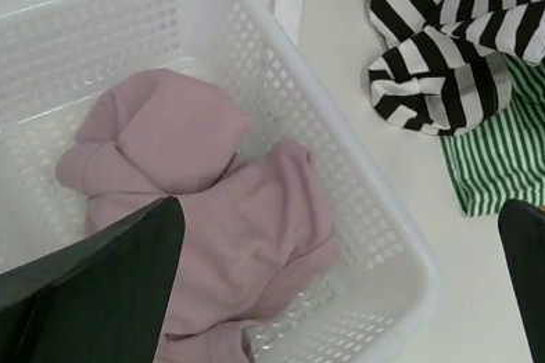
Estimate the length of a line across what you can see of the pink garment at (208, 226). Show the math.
Real size: about 21.8 cm
Endpoints: (143, 70), (250, 326)
Size in the image = sqrt((250 - 143)^2 + (326 - 70)^2) = 277 px
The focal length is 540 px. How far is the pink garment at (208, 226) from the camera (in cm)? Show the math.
Distance = focal length * real size / size in the image = 540 * 21.8 / 277 = 42.5 cm
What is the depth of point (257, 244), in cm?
41.6
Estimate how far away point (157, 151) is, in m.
0.399
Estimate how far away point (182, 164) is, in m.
0.402
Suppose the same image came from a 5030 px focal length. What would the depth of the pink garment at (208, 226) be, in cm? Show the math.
Distance = focal length * real size / size in the image = 5030 * 21.8 / 277 = 395.9 cm
